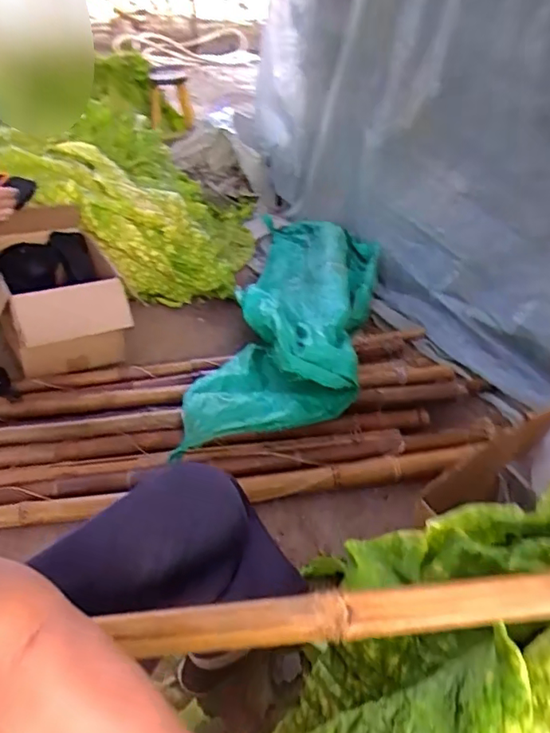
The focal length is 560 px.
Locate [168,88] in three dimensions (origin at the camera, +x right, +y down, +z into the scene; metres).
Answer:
(-0.430, -1.123, 2.270)

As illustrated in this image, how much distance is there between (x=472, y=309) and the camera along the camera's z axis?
1471mm

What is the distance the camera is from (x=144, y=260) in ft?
5.123

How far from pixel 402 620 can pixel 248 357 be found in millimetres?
931

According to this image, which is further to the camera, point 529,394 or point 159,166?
point 159,166

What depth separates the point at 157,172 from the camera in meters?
1.864

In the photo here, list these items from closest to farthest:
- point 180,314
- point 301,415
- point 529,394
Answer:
point 301,415, point 529,394, point 180,314

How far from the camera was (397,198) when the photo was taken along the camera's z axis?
1.632 meters

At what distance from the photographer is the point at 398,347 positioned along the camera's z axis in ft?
4.952

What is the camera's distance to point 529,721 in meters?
0.460

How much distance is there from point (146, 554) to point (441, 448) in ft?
2.688

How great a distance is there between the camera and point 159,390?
1.297 metres

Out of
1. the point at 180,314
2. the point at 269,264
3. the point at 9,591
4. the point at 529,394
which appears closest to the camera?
the point at 9,591

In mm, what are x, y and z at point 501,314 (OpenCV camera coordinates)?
(570, -131, 1411)

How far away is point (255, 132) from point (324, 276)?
85.5cm

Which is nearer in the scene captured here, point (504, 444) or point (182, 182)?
point (504, 444)

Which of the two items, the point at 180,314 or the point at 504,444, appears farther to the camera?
the point at 180,314

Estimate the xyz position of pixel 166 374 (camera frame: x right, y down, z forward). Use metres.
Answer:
(-0.267, 0.021, 1.380)

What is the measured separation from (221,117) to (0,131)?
0.758 m

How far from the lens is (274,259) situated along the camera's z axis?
1839mm

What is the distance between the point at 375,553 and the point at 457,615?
245 millimetres

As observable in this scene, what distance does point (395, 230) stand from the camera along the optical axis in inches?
65.65

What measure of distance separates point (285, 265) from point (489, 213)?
0.634 m
